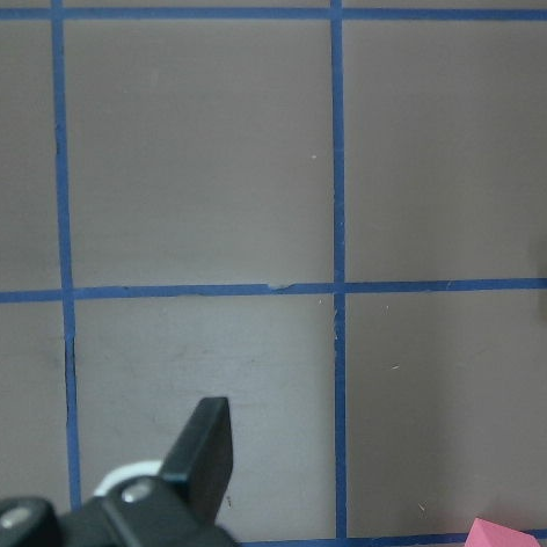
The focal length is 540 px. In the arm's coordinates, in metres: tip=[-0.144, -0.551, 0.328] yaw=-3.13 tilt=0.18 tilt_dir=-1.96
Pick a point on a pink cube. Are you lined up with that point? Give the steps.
Pink cube: at (489, 539)
Going straight down, the gripper lands at: (350, 305)
Error right in the picture ≈ 0.118 m
Error up in the picture ≈ -0.204 m
Picture right, in the arm's axes = (cos(yaw), sin(yaw)) = (cos(-3.13), sin(-3.13)) = (-1.000, -0.012)
Picture up, in the arm's axes = (-sin(yaw), cos(yaw)) = (0.012, -1.000)
Move = error right × picture right + error up × picture up = 0.118 × (-1.000, -0.012) + (-0.204) × (0.012, -1.000) = (-0.120, 0.203) m
New position = tip + move = (-0.144, -0.551) + (-0.120, 0.203) = (-0.264, -0.348) m
Distance to move = √((-0.120)² + 0.203²) = 0.236 m
Lined up (within 0.02 m)? 0.236 ≥ 0.02, so no
